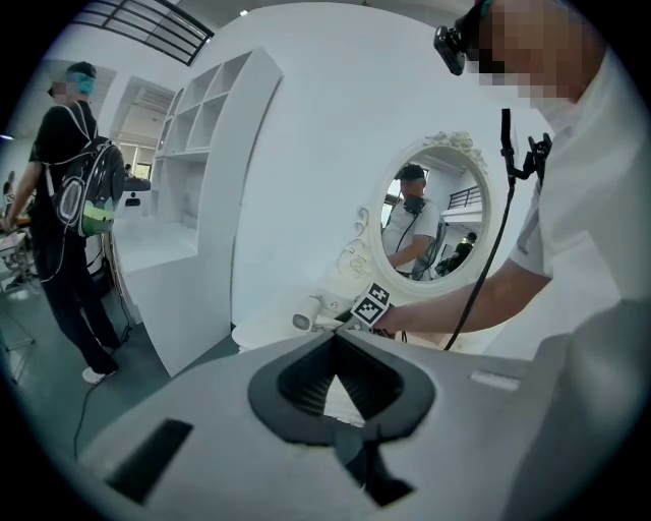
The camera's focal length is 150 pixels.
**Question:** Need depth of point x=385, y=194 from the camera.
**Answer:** 558 mm

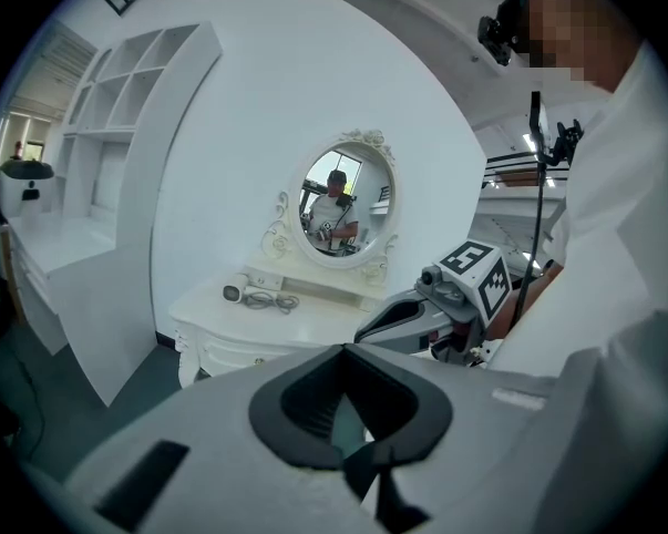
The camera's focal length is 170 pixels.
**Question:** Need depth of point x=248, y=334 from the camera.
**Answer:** 420 mm

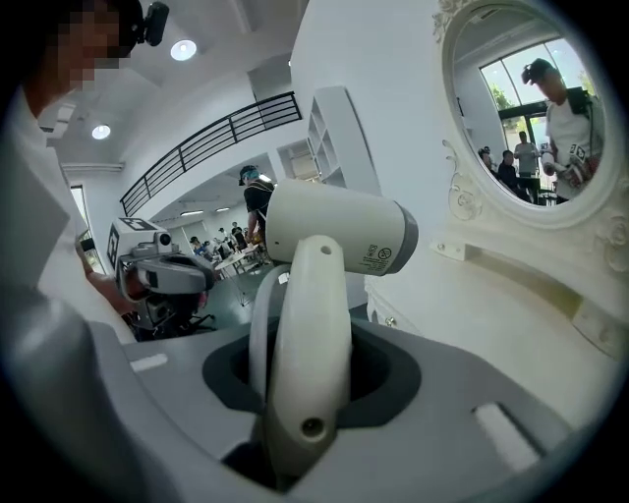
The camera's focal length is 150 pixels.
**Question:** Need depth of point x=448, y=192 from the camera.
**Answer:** 460 mm

